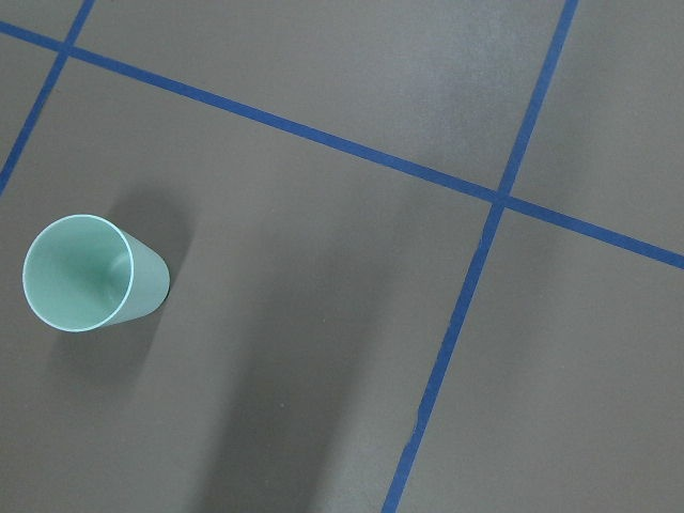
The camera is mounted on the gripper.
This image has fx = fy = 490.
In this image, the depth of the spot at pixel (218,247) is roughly 40.8 centimeters.
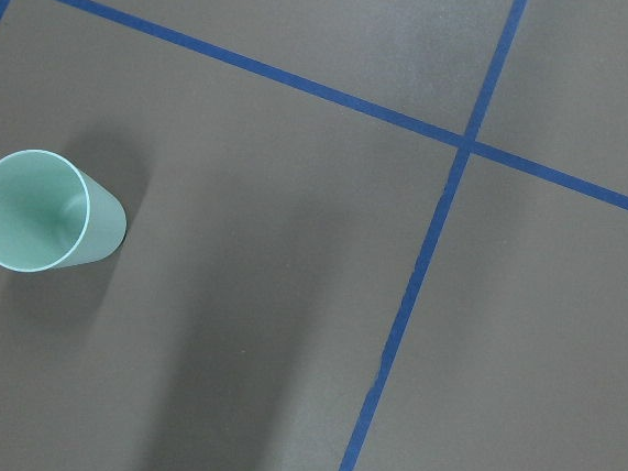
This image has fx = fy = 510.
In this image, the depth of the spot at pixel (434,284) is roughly 39.3 centimeters.
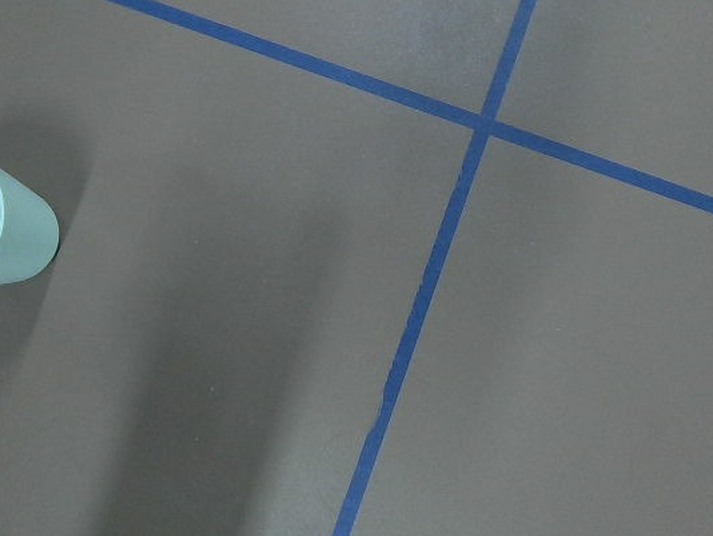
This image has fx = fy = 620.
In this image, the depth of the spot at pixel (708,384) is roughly 38.8 centimeters.
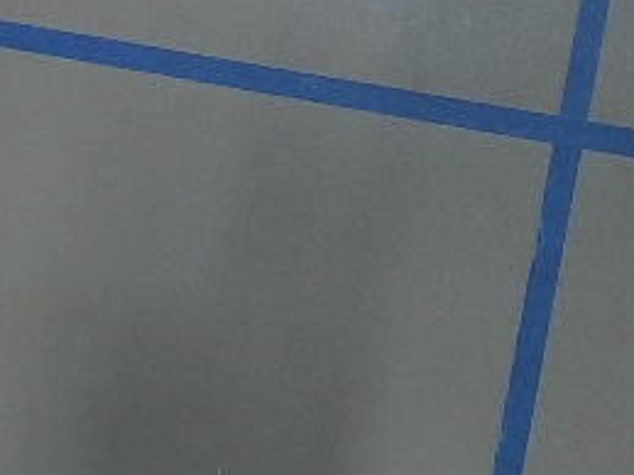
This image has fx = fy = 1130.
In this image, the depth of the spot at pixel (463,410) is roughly 39.1 centimeters.
